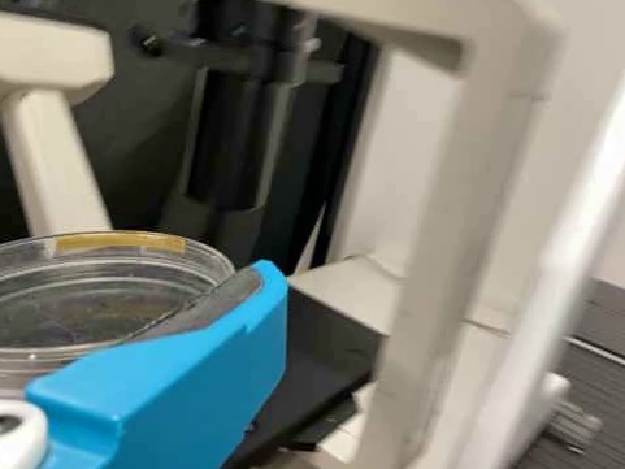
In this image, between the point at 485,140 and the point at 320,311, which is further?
the point at 320,311

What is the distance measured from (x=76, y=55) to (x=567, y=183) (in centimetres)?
64.7

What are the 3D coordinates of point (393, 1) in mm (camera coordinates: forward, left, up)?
(231, -32, 93)

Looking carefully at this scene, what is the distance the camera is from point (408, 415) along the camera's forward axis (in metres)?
0.259

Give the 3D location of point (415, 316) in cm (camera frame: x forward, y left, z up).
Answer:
(24.9, -4.4, -3.5)

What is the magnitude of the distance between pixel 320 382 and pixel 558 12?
672mm

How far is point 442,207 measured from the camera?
235 millimetres

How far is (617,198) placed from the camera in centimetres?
27.9

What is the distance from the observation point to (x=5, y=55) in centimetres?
35.6

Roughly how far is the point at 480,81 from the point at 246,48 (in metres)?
0.114

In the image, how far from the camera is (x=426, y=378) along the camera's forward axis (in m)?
0.254

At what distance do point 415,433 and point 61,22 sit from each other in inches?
13.18

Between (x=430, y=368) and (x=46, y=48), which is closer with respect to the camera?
(x=430, y=368)

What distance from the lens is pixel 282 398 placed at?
300 mm

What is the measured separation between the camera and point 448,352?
266mm

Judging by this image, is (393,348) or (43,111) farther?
(43,111)

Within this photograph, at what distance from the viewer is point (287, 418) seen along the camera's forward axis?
288mm
